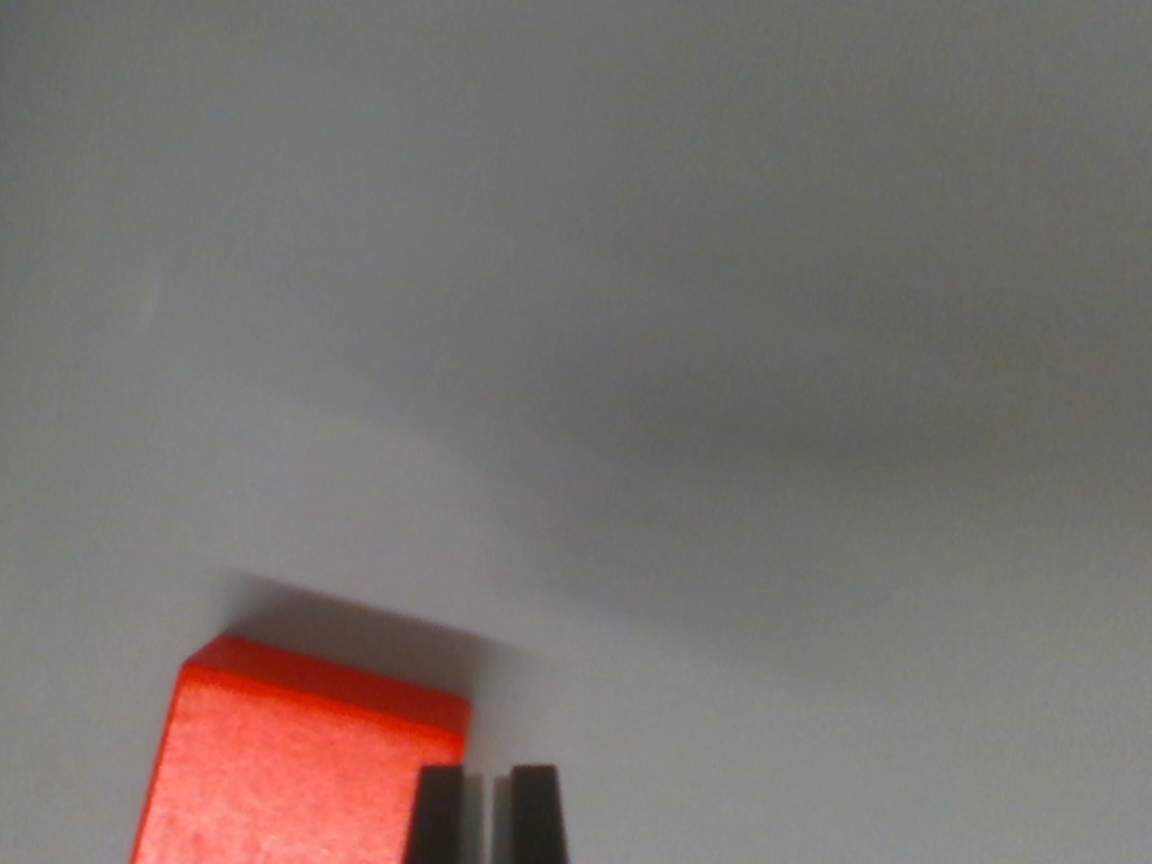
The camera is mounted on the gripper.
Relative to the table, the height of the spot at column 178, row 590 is 0 inches.
